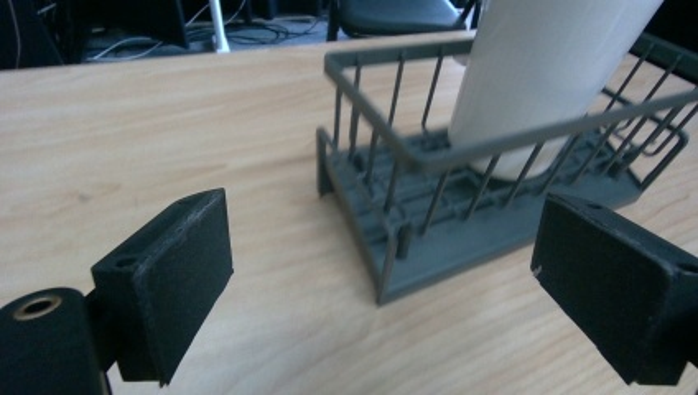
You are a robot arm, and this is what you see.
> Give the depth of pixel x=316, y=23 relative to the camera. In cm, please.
About 199.4 centimeters.
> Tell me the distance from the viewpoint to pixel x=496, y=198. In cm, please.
Its depth is about 22.8 centimeters.
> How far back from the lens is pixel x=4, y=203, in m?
0.229 meters, roughly.
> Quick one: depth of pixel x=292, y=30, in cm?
It's roughly 191.5 centimeters from the lens.
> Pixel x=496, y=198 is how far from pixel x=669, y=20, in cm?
Straight line: 128.6 centimeters.
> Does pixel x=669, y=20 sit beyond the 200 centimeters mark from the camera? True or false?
False
